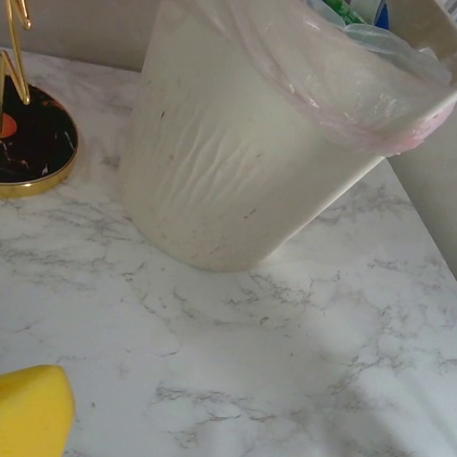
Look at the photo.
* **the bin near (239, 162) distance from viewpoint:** 33.1 cm.
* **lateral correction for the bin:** Left.
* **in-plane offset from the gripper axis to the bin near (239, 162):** 2.9 cm to the left, 2.6 cm down.
